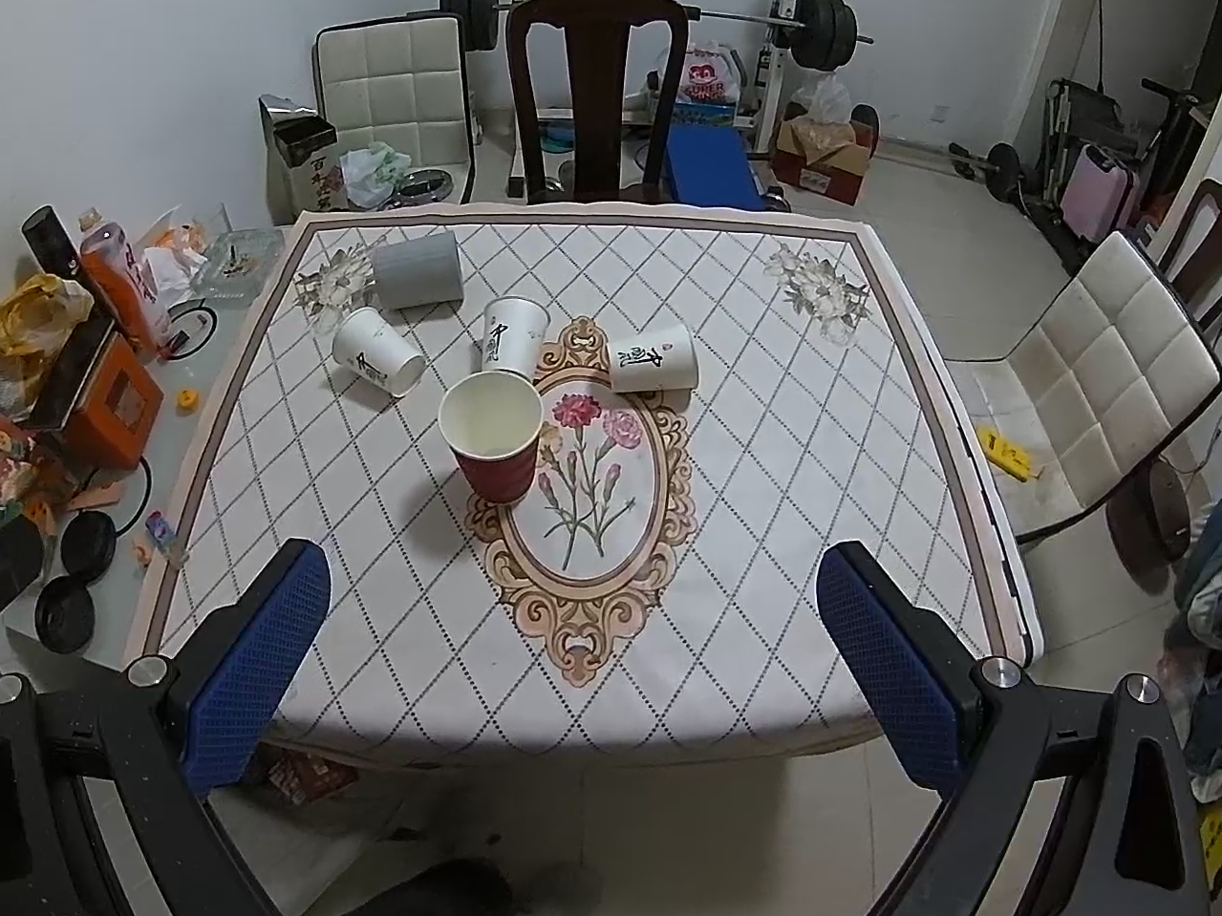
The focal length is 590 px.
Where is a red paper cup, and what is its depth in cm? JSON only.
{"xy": [488, 415], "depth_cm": 50.0}
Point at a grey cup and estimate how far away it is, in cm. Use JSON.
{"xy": [414, 273], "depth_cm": 67.4}
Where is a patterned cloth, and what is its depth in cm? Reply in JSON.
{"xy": [632, 613], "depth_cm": 48.7}
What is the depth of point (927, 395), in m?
0.641
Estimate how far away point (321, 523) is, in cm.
53.6
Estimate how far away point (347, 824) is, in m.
0.561
